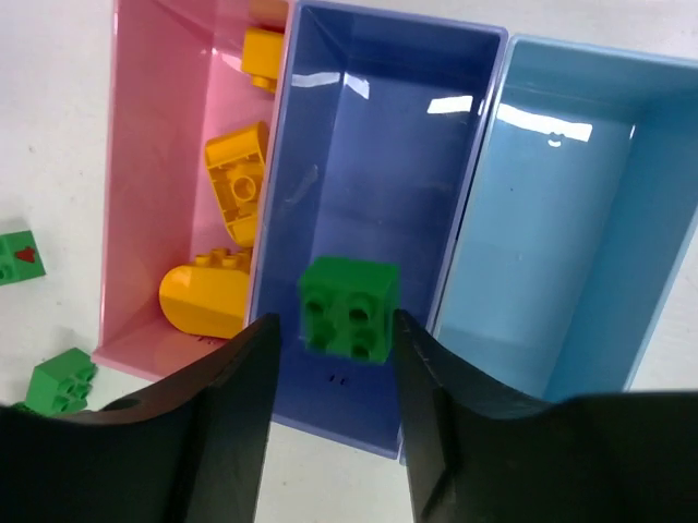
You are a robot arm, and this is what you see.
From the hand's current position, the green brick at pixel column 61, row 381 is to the left.
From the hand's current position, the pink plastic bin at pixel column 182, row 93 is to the left.
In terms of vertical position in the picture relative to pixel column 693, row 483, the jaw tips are further up.
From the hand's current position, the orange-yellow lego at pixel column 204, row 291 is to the left.
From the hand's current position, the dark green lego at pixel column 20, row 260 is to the left.
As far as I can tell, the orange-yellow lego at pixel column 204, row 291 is 22.5 cm from the camera.
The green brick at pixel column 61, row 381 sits 26.9 cm from the camera.
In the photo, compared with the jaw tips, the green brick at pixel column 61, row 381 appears lower.
